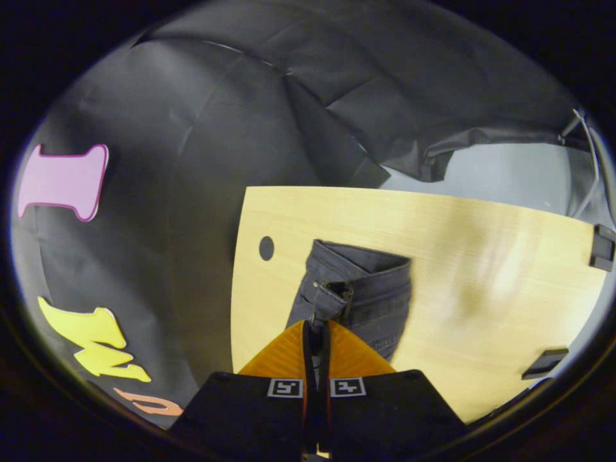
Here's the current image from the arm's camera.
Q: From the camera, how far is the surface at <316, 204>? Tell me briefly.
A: About 35.7 centimetres.
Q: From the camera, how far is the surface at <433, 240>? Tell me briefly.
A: About 22.1 centimetres.
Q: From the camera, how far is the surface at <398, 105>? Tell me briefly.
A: About 58.4 centimetres.
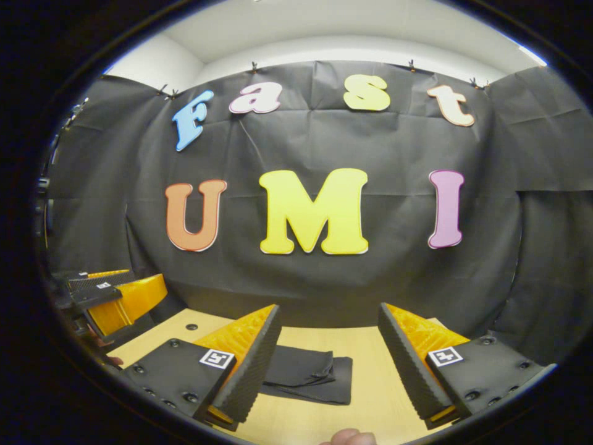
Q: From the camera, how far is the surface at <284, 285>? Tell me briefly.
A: About 63.9 centimetres.
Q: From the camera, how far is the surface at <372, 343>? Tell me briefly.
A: About 52.5 centimetres.
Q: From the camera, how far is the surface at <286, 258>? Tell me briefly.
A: About 63.6 centimetres.
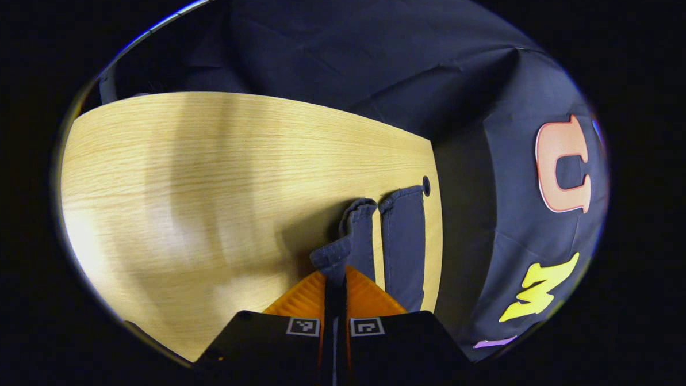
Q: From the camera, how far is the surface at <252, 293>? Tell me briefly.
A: About 12.0 centimetres.
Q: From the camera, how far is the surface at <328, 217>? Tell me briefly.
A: About 19.3 centimetres.
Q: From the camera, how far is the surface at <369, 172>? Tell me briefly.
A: About 25.5 centimetres.
